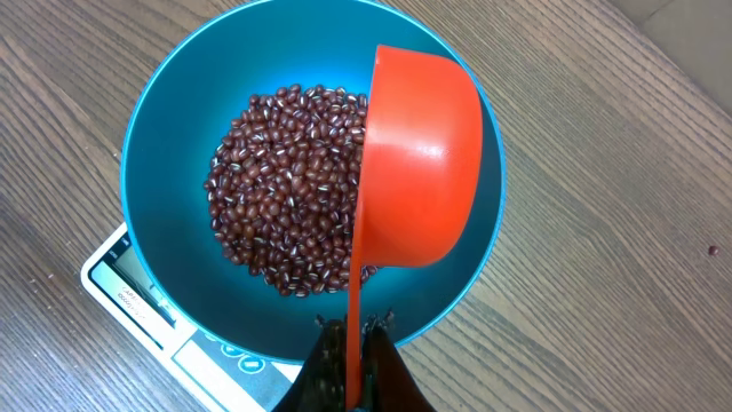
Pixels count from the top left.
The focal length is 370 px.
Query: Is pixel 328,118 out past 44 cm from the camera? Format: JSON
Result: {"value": false}
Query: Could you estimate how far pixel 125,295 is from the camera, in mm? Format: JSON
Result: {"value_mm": 225}
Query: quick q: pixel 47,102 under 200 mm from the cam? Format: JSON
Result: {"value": false}
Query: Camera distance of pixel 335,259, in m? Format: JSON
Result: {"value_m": 0.206}
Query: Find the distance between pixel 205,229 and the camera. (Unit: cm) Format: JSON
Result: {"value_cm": 19.9}
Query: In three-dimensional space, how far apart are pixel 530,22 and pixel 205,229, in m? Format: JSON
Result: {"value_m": 0.291}
